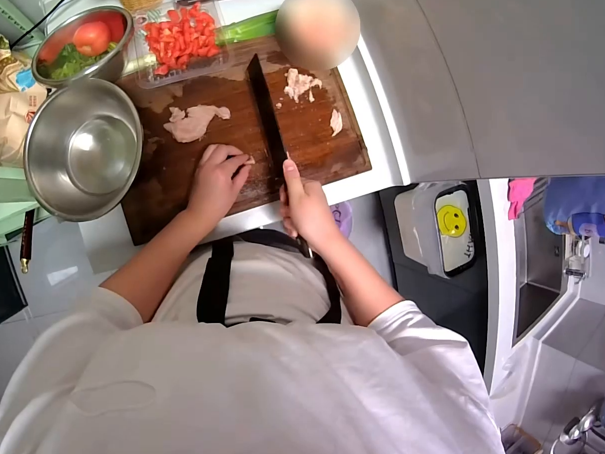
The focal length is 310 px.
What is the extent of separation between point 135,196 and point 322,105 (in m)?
0.36

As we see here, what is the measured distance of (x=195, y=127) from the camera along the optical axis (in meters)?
0.45

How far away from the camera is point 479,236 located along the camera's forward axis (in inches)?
30.51

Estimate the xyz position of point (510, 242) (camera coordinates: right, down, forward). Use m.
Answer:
(0.575, 0.049, 0.698)

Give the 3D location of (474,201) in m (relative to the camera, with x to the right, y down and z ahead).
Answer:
(0.481, -0.062, 0.751)

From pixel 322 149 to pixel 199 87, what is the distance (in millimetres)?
237

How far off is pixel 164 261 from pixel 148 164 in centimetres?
17.7

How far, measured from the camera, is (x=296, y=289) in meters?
0.36

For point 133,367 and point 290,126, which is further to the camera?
point 290,126

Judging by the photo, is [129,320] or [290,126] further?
[290,126]

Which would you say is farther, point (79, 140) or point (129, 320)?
point (79, 140)

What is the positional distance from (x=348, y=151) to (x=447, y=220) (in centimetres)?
51.1

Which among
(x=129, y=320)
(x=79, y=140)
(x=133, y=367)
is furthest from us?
(x=79, y=140)

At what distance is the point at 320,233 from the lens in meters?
0.40

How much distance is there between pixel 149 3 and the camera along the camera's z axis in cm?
40.5

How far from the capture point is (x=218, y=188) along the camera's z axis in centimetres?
42.1

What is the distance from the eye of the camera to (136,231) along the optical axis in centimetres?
44.5

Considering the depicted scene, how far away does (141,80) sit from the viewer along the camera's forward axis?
41.8 centimetres

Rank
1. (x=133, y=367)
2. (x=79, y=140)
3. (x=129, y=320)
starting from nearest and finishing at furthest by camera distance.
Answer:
1. (x=133, y=367)
2. (x=129, y=320)
3. (x=79, y=140)

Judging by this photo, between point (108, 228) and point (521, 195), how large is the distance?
0.94 metres

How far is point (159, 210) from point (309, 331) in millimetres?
330

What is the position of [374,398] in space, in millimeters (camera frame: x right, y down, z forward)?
(58, 124, 197)

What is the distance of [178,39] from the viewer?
0.41 metres
